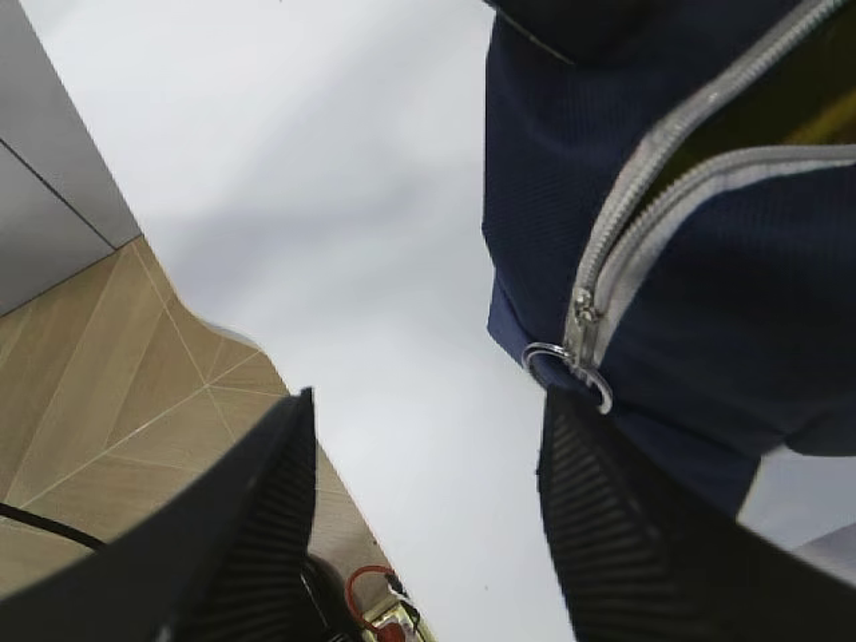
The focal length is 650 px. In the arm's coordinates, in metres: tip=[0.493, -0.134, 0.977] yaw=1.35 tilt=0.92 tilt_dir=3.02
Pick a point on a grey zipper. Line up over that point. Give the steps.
Grey zipper: pixel (670, 133)
Where the gripper would land: (477, 552)
Error right in the picture ~ 0.052 m
Error up in the picture ~ 0.053 m
Picture right, in the arm's axes = (cos(yaw), sin(yaw)) = (cos(1.35), sin(1.35)) = (0.219, 0.976)
Picture up, in the arm's axes = (-sin(yaw), cos(yaw)) = (-0.976, 0.219)
Move = error right * picture right + error up * picture up = 0.052 * (0.219, 0.976) + 0.053 * (-0.976, 0.219) = (-0.040, 0.062) m
New position = tip + move = (0.493, -0.134) + (-0.040, 0.062) = (0.453, -0.072) m
Distance to move = sqrt((-0.040)**2 + 0.062**2) = 0.074 m
Lined up already (within 0.02 m)? 0.074 >= 0.02, so no
